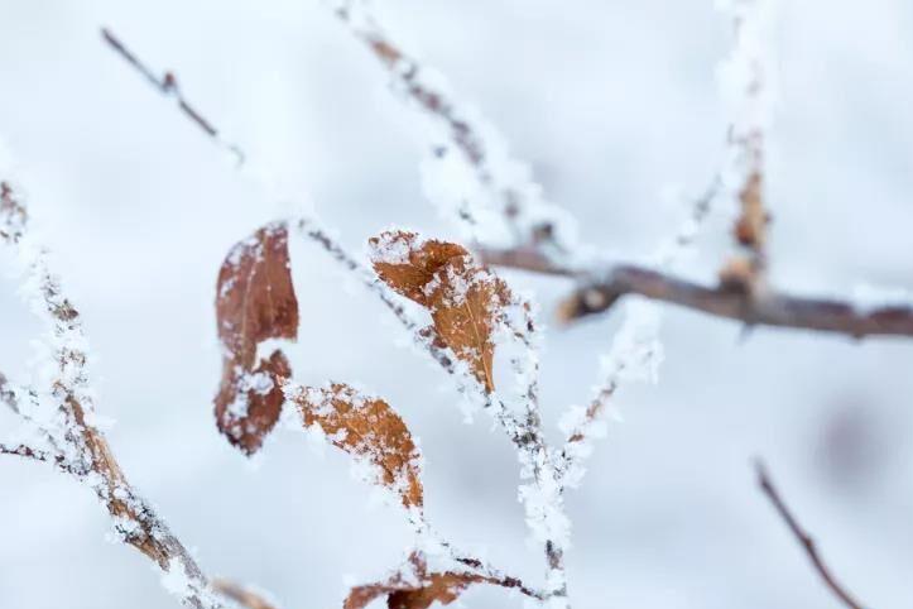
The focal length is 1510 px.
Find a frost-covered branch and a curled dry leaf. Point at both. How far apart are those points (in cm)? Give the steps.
Frost-covered branch: at (495, 406), depth ≈ 20.6 cm
Curled dry leaf: at (250, 329), depth ≈ 21.0 cm
Difference in the image plane ≈ 3.6 cm
Depth difference = 21.0 − 20.6 = 0.4 cm
Straight-line distance = √(difference in the image plane² + depth difference²) = √(3.6² + 0.4²) = 3.6 cm
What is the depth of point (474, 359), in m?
0.207
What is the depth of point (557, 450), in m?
0.215
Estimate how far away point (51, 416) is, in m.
0.210
